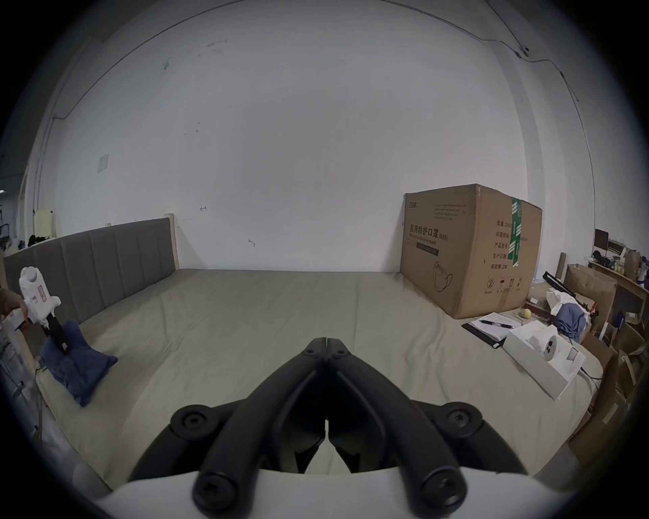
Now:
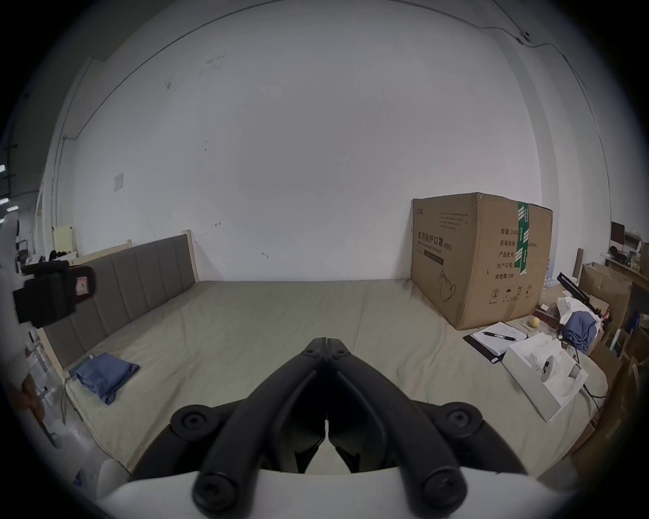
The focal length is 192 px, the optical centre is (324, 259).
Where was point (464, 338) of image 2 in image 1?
[463, 325]
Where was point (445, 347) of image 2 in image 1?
[446, 334]
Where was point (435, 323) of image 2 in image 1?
[432, 313]
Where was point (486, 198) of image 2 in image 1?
[484, 190]
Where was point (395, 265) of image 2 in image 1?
[385, 258]
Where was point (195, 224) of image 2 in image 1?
[179, 208]
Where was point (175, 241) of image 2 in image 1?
[157, 224]
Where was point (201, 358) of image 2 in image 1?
[183, 348]
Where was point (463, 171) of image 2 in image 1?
[454, 171]
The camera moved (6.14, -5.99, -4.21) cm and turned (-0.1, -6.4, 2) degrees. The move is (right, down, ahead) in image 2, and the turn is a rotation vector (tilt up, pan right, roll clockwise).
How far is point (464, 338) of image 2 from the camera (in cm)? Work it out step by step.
Same point in image 1: (463, 325)
Lens distortion: too large to triangulate
Depth by eye: about 52.2 cm
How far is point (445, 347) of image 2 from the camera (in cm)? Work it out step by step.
Same point in image 1: (446, 334)
Lens distortion: too large to triangulate
Depth by eye: about 50.0 cm
